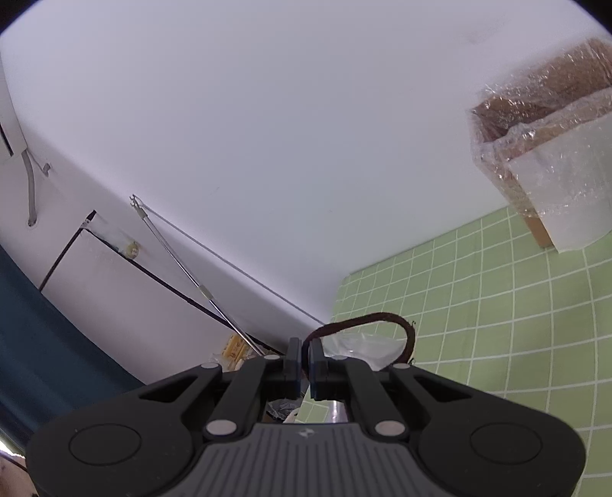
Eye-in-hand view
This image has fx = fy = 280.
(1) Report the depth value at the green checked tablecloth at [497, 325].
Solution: 10.4 in.
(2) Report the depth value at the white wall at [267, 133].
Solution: 16.4 in.
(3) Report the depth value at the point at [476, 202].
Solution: 14.1 in.
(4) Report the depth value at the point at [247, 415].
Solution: 2.4 in.
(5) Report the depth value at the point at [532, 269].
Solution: 10.0 in.
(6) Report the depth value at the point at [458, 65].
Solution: 8.6 in.
